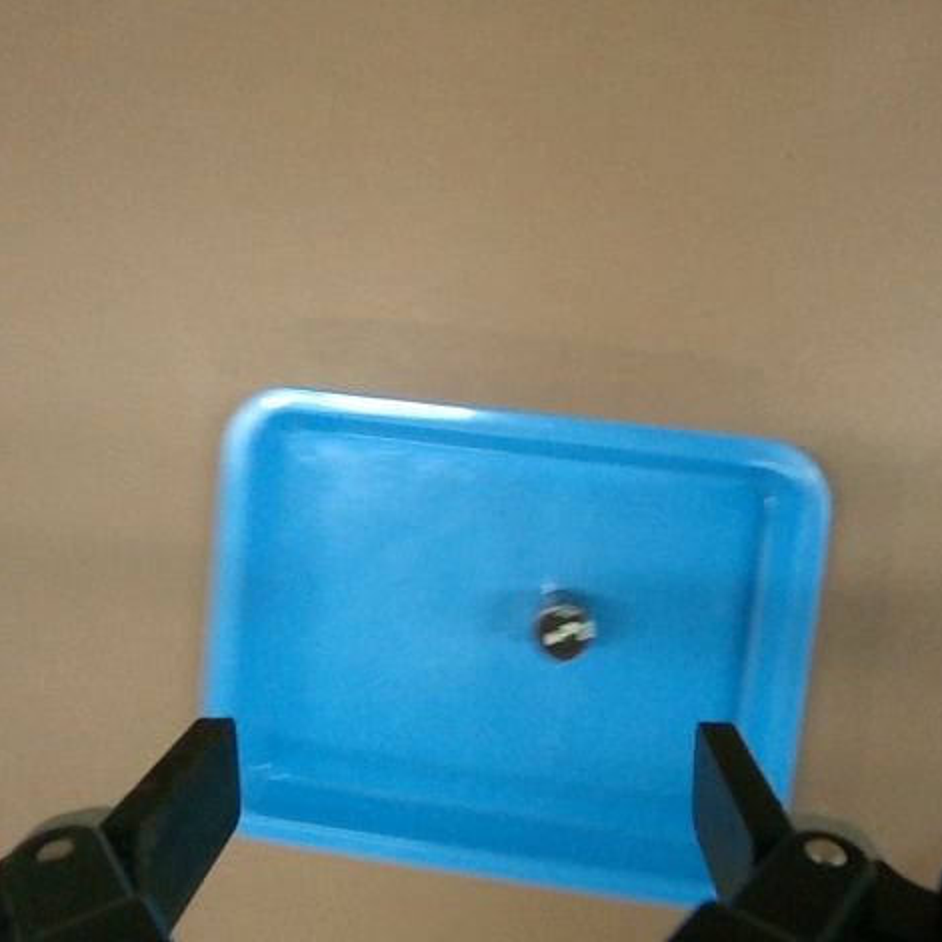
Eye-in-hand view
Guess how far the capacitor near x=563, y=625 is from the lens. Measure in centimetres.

40.8

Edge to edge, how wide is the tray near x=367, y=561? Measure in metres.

0.340

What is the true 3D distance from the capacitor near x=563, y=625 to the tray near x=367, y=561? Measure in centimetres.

12.9

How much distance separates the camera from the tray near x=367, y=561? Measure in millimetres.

462

